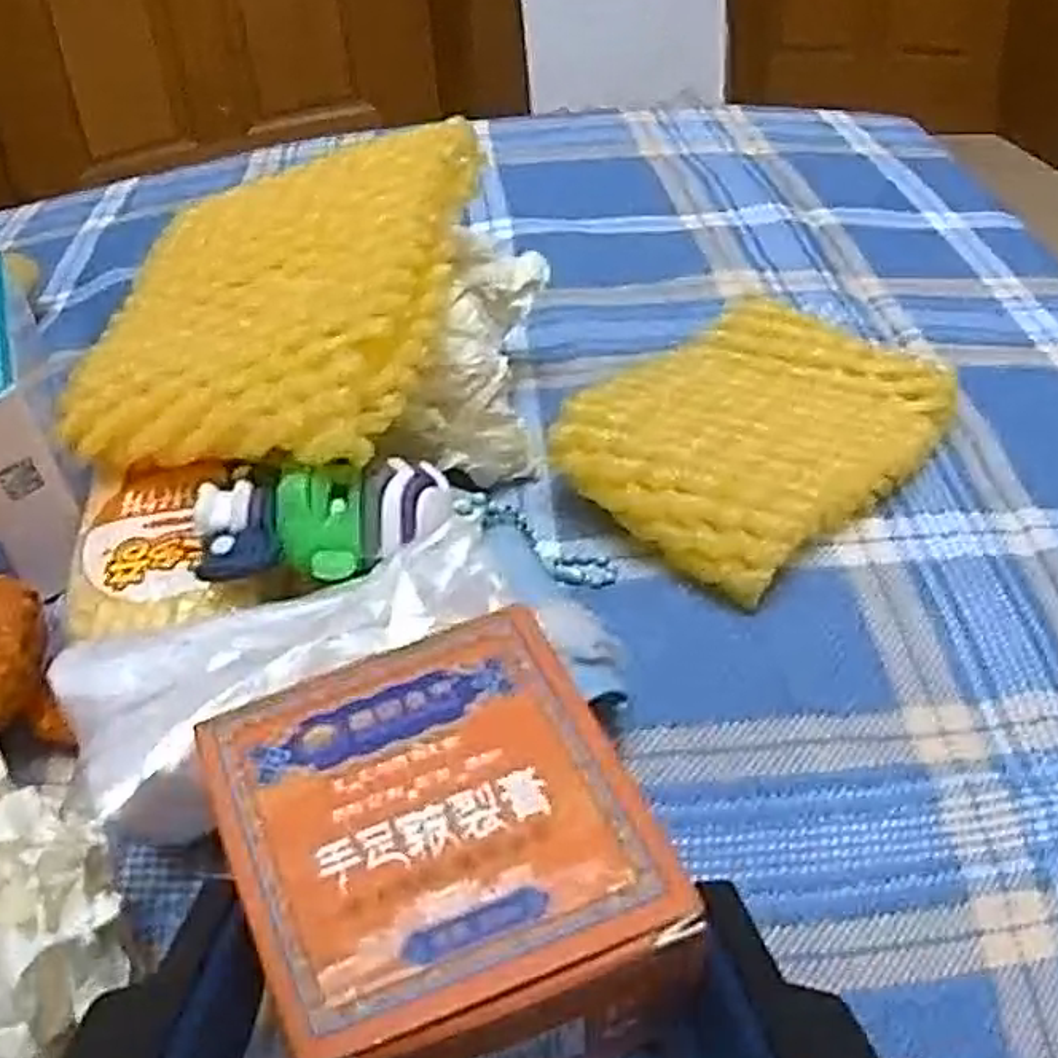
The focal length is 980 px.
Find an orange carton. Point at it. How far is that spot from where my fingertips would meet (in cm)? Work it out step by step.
Where the fingertips would meet: at (470, 926), depth ≈ 12.9 cm
Orange carton: at (474, 912), depth ≈ 9.9 cm
Ahead = object depth - fingertip depth = 9.9 - 12.9 = -3.0 cm
Right of the fingertips ≈ 0.0 cm
Down from the fingertips ≈ -1.0 cm
Total distance = √(ahead² + right² + down²) = √((-3.0)² + 0.0² + (-1.0)²) = 3.2 cm
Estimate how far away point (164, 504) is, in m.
0.181
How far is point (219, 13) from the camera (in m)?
1.362
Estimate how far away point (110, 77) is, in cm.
139.9
